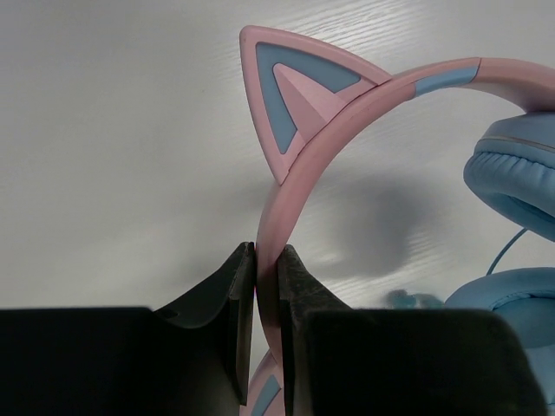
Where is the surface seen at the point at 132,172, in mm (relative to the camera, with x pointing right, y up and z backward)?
(-105, 29, -241)

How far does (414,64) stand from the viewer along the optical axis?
0.249 metres

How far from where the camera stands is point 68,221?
0.241m

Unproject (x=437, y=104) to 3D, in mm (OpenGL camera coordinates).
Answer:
(119, 82, -255)

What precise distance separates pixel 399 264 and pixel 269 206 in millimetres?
179

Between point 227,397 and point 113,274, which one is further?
point 113,274

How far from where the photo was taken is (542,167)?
0.127 m

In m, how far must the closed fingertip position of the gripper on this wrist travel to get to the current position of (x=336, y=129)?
0.060

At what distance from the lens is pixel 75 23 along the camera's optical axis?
22.3 cm

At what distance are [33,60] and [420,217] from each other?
0.298 meters

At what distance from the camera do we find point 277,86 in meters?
0.119

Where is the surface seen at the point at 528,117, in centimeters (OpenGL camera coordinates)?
(10.1, 3.9, -13.7)

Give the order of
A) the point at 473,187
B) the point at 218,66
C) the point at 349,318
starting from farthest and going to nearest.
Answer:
1. the point at 218,66
2. the point at 473,187
3. the point at 349,318

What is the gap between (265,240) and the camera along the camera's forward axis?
12.8 centimetres

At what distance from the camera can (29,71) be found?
22.4cm

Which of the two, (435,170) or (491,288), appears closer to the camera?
(491,288)

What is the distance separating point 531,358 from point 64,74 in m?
0.305

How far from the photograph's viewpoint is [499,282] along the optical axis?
167mm

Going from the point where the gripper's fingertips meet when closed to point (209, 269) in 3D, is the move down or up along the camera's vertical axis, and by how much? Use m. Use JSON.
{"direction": "down", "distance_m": 0.026}

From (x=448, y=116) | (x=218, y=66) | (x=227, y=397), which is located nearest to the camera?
(x=227, y=397)

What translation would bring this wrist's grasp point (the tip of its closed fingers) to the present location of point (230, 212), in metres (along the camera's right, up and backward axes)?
(-0.031, 0.016, -0.102)

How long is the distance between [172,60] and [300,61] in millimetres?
150

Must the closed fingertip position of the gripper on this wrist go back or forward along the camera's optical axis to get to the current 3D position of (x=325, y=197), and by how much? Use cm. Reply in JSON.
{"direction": "forward", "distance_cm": 10.8}

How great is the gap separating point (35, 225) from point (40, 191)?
2.5cm

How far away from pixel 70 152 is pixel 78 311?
0.794 ft

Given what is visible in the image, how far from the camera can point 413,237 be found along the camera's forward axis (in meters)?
0.269
